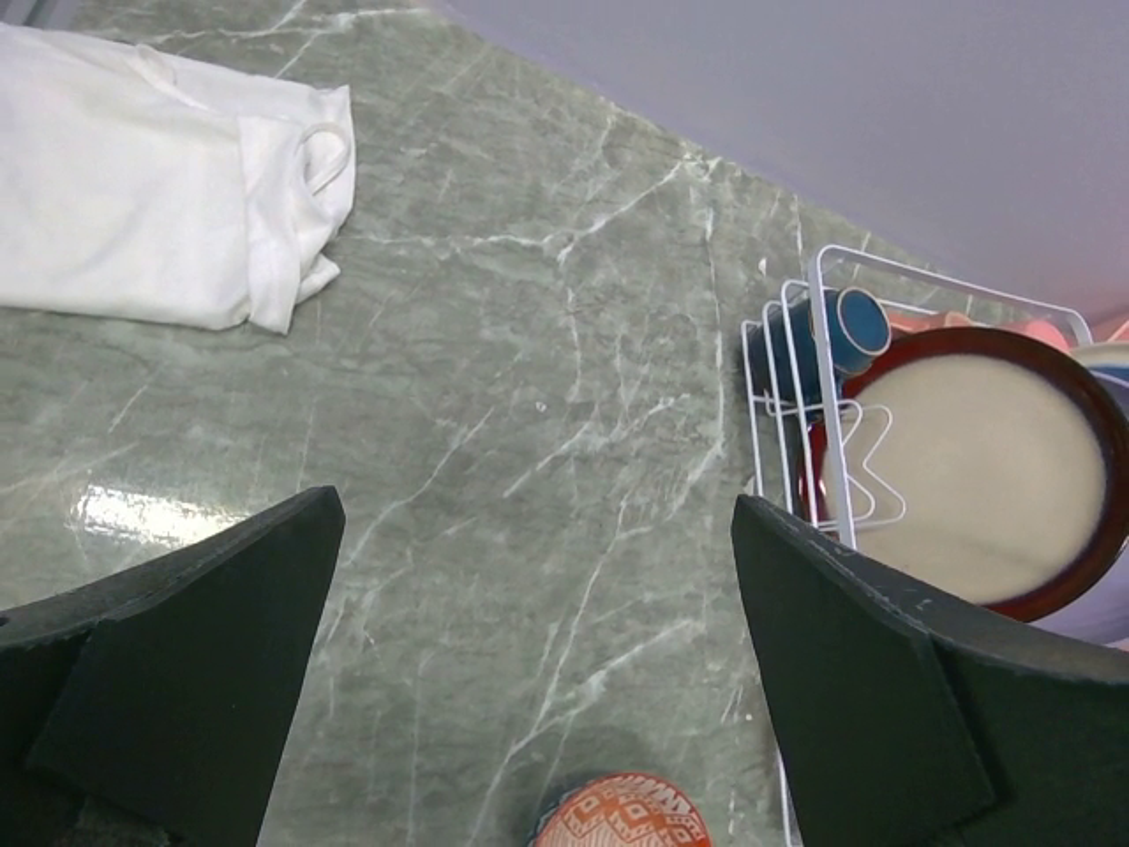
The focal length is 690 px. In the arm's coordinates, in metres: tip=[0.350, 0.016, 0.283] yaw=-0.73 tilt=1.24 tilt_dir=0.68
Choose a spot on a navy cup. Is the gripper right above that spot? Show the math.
Navy cup: pixel (847, 322)
Where the gripper would land: (341, 597)
Gap right in the picture ≈ 0.284 m
Gap up in the picture ≈ 0.183 m
Picture right, in the arm's axes = (cos(yaw), sin(yaw)) = (cos(-0.73), sin(-0.73)) = (0.745, -0.667)
Picture up, in the arm's axes = (-sin(yaw), cos(yaw)) = (0.667, 0.745)
Move = gap right × picture right + gap up × picture up = 0.284 × (0.745, -0.667) + 0.183 × (0.667, 0.745) = (0.334, -0.053) m
New position = tip + move = (0.350, 0.016) + (0.334, -0.053) = (0.684, -0.037) m
Length of the move = √(0.334² + (-0.053)²) = 0.338 m
Lined up (within 0.02 m)? 0.338 ≥ 0.02, so no
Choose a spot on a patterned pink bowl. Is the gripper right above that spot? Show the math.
Patterned pink bowl: pixel (621, 814)
Where the gripper would land: (341, 597)
Gap right in the picture ≈ 0.170 m
Gap up in the picture ≈ -0.116 m
Picture right, in the arm's axes = (cos(yaw), sin(yaw)) = (cos(-0.73), sin(-0.73)) = (0.745, -0.667)
Picture up, in the arm's axes = (-sin(yaw), cos(yaw)) = (0.667, 0.745)
Move = gap right × picture right + gap up × picture up = 0.170 × (0.745, -0.667) + (-0.116) × (0.667, 0.745) = (0.049, -0.200) m
New position = tip + move = (0.350, 0.016) + (0.049, -0.200) = (0.399, -0.184) m
Length of the move = √(0.049² + (-0.200)²) = 0.206 m
Lined up (within 0.02 m)? 0.206 ≥ 0.02, so no
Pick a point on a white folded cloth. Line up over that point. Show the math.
White folded cloth: pixel (161, 177)
Where the gripper would land: (341, 597)
Gap right in the picture ≈ -0.127 m
Gap up in the picture ≈ 0.221 m
Picture right, in the arm's axes = (cos(yaw), sin(yaw)) = (cos(-0.73), sin(-0.73)) = (0.745, -0.667)
Picture up, in the arm's axes = (-sin(yaw), cos(yaw)) = (0.667, 0.745)
Move = gap right × picture right + gap up × picture up = -0.127 × (0.745, -0.667) + 0.221 × (0.667, 0.745) = (0.053, 0.249) m
New position = tip + move = (0.350, 0.016) + (0.053, 0.249) = (0.403, 0.265) m
Length of the move = √(0.053² + 0.249²) = 0.255 m
Lined up to begin with (within 0.02 m)? 0.255 ≥ 0.02, so no
